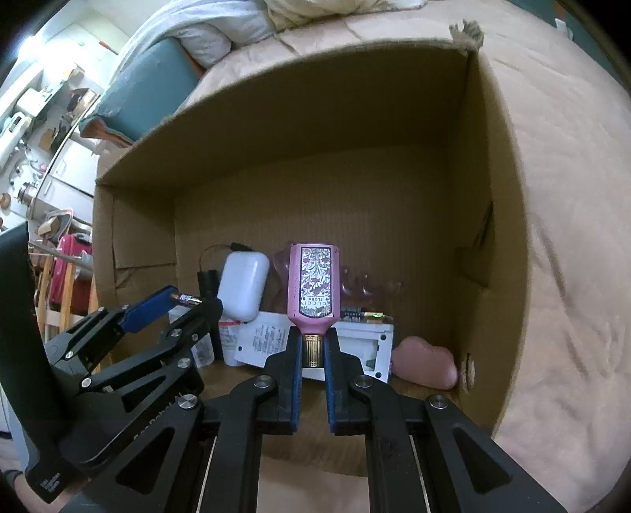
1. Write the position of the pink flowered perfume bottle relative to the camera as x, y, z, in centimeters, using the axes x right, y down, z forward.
0.0, -0.4, 11.8
